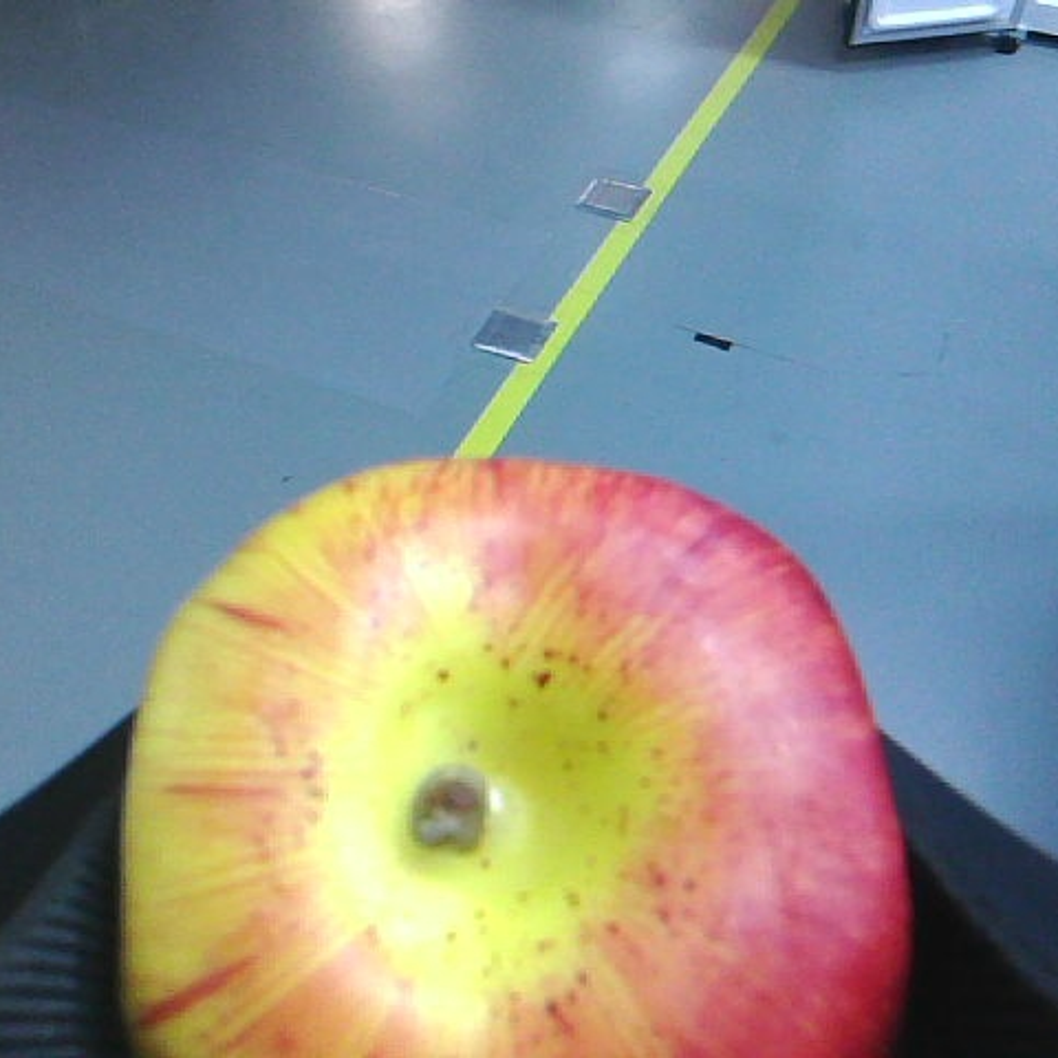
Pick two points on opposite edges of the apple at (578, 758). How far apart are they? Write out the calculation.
Real size ~ 6.4 cm
Edge pixels: (131, 758), (882, 758)
Size in the image = 882 - 131 = 751 px
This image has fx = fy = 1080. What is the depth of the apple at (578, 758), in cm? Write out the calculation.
Distance = focal length * real size / size in the image = 1080 * 6.4 / 751 = 9.2 cm
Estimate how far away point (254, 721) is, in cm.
9.0
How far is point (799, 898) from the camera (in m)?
0.086
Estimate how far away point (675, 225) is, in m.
2.094
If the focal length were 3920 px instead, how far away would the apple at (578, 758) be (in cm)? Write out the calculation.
Distance = focal length * real size / size in the image = 3920 * 6.4 / 751 = 33.4 cm
